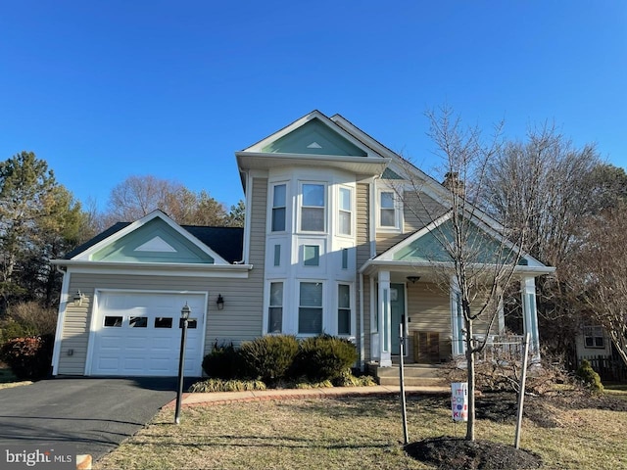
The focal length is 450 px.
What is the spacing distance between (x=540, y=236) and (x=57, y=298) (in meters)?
28.1

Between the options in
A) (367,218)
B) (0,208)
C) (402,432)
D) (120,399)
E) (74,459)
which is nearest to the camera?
(74,459)

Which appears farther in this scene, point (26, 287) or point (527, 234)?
point (26, 287)

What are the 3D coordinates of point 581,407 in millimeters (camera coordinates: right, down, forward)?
(5161, 3331, 8695)

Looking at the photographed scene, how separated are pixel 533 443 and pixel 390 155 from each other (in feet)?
31.5

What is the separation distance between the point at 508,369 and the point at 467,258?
3411mm

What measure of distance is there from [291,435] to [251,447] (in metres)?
0.80

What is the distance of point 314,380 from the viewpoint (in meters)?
10.7

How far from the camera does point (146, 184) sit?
3481 cm

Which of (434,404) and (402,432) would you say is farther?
(434,404)

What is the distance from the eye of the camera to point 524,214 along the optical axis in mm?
6375

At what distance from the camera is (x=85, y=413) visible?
721 cm

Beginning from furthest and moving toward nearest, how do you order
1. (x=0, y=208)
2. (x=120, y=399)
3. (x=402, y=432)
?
1. (x=0, y=208)
2. (x=120, y=399)
3. (x=402, y=432)

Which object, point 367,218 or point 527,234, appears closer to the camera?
point 527,234

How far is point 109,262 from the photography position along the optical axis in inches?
485

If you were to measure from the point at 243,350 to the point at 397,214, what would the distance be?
641cm

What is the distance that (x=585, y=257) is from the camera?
14750mm

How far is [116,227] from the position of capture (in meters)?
13.9

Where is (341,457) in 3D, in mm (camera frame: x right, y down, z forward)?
(321, 2561, 5188)

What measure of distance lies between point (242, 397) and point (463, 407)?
15.4ft

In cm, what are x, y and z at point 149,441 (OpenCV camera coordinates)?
(-208, 262, 573)

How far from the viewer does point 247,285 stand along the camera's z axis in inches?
502

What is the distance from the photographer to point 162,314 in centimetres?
1248
